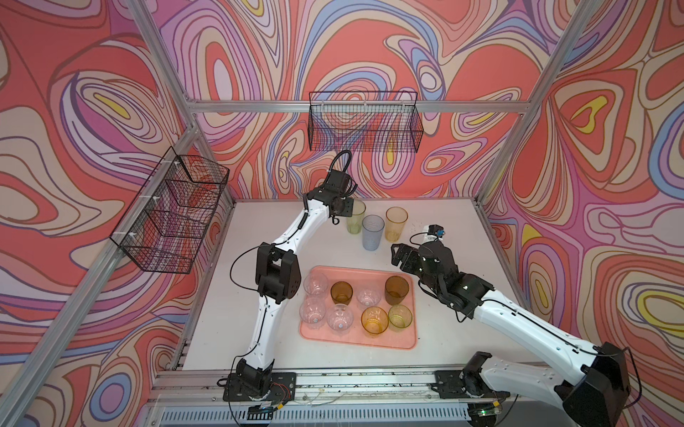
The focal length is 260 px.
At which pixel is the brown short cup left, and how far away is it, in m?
(341, 290), 0.872 m
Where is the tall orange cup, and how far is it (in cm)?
(396, 217), 98.9 cm
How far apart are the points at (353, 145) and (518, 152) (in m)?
0.637
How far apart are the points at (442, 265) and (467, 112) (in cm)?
68.9
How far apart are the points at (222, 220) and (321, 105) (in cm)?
69.7
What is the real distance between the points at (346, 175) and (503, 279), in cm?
71.7
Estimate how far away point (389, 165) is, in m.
1.140
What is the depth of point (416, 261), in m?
0.688
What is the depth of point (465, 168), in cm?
115.2
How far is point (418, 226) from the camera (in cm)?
113.6
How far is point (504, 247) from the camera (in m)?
1.106
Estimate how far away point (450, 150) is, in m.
1.073
